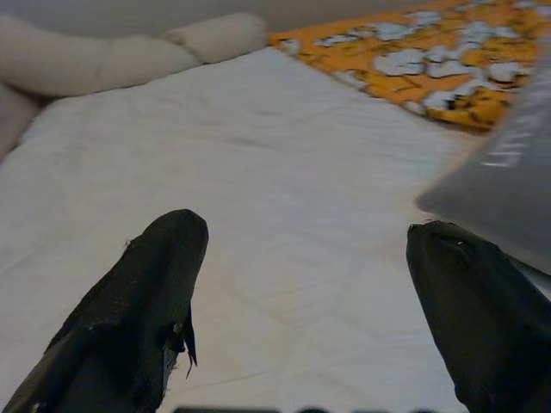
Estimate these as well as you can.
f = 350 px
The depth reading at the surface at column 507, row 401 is 6.4 cm.
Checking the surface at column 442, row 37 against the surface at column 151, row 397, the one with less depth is the surface at column 151, row 397.
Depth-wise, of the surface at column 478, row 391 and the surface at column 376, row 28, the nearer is the surface at column 478, row 391.
